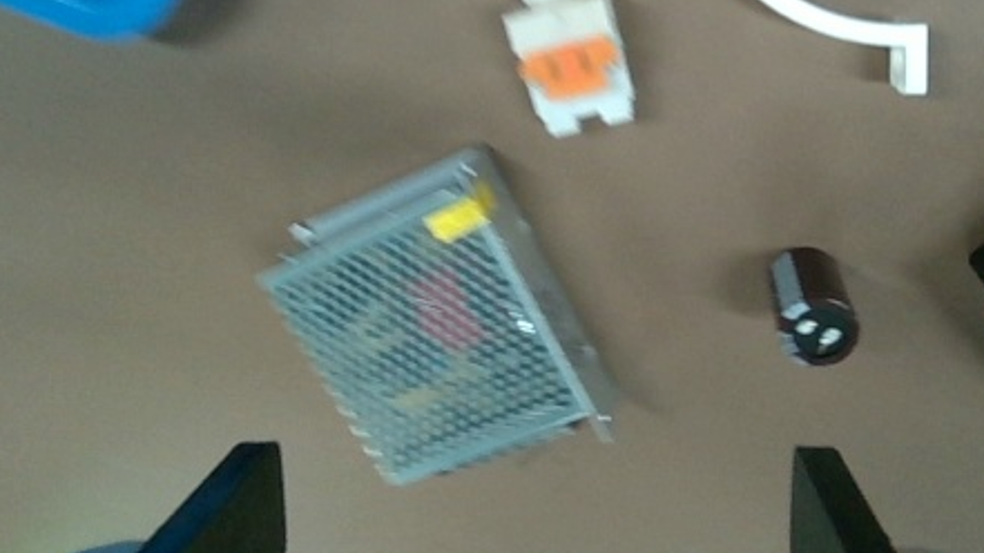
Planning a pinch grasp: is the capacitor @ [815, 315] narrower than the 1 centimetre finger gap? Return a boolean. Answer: False
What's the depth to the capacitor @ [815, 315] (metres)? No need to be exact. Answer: 0.32 metres.
